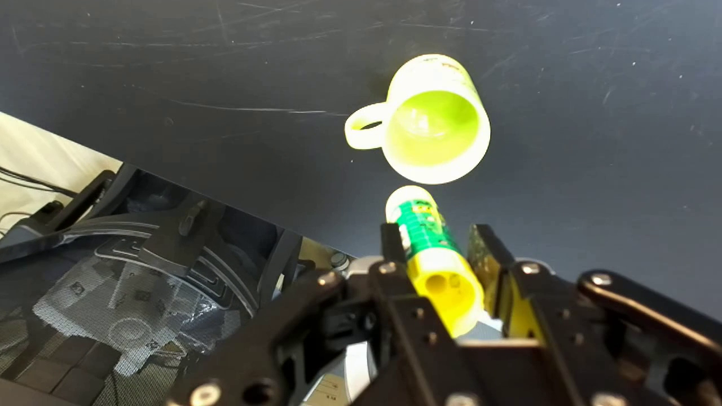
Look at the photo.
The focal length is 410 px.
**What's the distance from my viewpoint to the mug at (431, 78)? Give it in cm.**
I'd estimate 32 cm.

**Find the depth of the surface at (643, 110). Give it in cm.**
About 40 cm.

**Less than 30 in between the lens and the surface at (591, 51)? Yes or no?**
yes

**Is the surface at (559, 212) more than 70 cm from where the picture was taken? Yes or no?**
no

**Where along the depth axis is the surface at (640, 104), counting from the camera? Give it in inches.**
16 in.

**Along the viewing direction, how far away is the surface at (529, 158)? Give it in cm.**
The surface at (529, 158) sits about 44 cm away.

